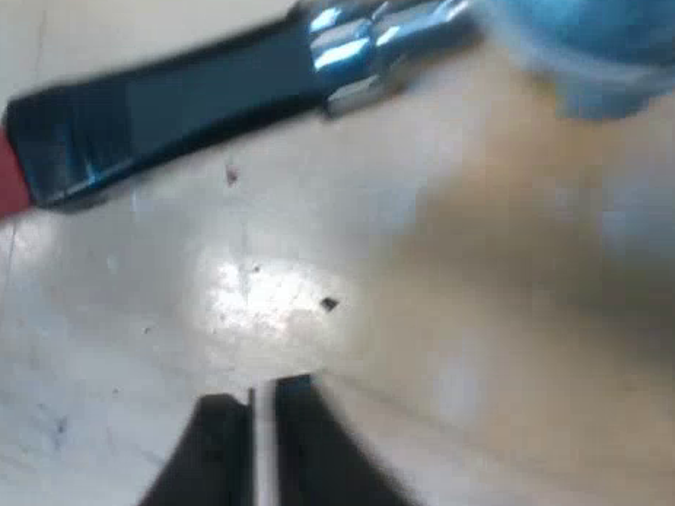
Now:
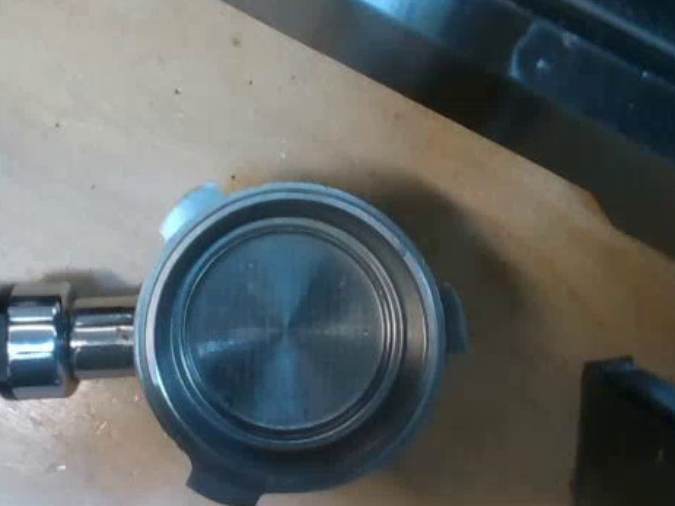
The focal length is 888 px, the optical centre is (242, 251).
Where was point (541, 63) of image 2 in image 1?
out of view
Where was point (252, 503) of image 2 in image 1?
[643, 114]
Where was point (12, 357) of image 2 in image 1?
[322, 65]
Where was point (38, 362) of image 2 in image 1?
[350, 62]
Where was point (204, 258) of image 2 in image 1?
out of view
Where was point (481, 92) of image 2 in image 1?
out of view
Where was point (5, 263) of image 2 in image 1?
[282, 1]
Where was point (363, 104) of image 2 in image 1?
out of view
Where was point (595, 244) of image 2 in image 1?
out of view
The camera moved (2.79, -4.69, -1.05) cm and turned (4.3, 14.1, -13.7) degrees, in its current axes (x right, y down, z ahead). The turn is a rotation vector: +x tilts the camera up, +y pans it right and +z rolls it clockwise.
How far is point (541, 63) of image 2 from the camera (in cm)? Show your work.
Match in image 1: out of view, so can't triangulate
Depth ≈ 15.2 cm
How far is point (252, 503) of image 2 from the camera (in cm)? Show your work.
Match in image 1: (643, 114)
Lens distortion: small
Corrected for the turn = (643, 114) rotated by (-4.3, -14.1, 13.7) degrees = (413, 255)
Disparity in y = 255 − 503 = -248 px
Pixels from centre = 255 − 251 = 4 px
Depth = (focal length × move down − pixels from centre × move ahead) / disparity = (888 × (-4.69) − 4 × (-1.05)) / (-248) = (-4164.72 − (-4.2)) / (-248) = -4160.52 / (-248) = 16.8 cm
